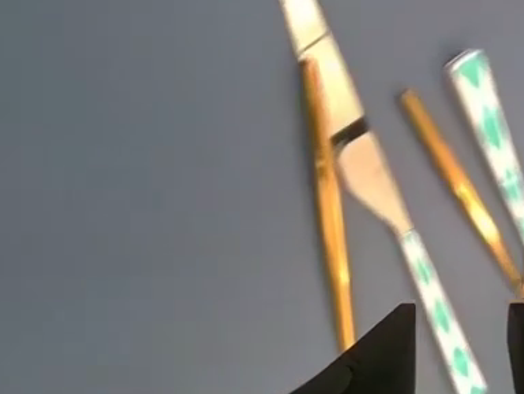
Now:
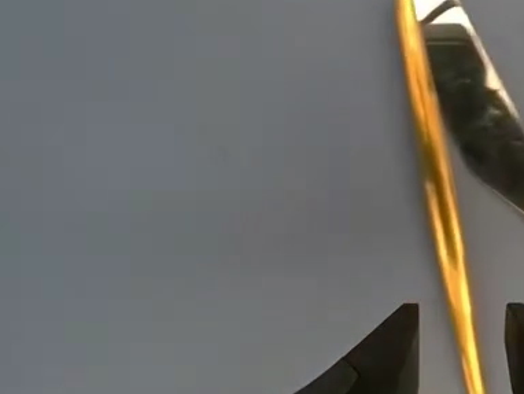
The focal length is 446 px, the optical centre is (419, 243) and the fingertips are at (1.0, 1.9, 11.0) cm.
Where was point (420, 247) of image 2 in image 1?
[307, 238]
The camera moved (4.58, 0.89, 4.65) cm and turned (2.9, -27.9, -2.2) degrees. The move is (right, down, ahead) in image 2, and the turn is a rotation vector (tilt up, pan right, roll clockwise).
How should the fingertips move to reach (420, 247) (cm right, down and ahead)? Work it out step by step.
Match in image 1: (307, 238)
Lens distortion: small
Corrected for the turn = (307, 238) rotated by (-2.9, 27.9, 2.2) degrees = (528, 261)
Parallax in x = 528 - 420 = 108 px
Pixels from centre = 528 - 419 = 109 px
Depth = (focal length × move right - pixels from centre × move ahead) / parallax = (446 × 4.58 - 109 × 4.65) / 108 = (2042.68 - 506.85) / 108 = 1535.83 / 108 = 14.2 cm
Right of the camera = (x - centre x) × depth / focal length = (420 - 419) × 14.2 / 446 = 0.0 cm
Down from the camera = (y - centre y) × depth / focal length = (247 - 243) × 14.2 / 446 = 0.1 cm
From the fingertips = (right, down, depth) - fingertips = (0.0, 0.1, 14.2) - (1.0, 1.9, 11.0) = (-1.0, -1.8, 3.2) cm
Between the fingers? no
